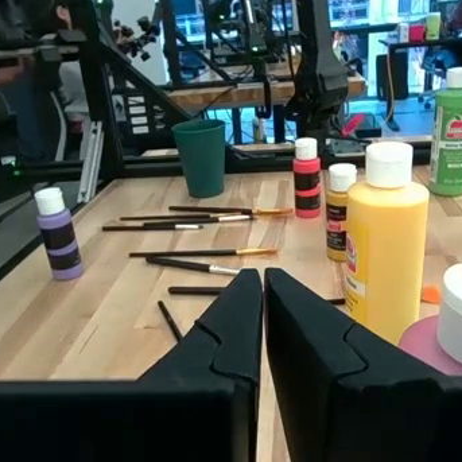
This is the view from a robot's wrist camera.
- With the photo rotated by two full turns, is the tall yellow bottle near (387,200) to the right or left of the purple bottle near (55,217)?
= right
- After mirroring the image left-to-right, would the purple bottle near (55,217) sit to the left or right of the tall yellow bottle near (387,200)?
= right
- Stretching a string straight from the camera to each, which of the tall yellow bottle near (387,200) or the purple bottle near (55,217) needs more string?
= the purple bottle
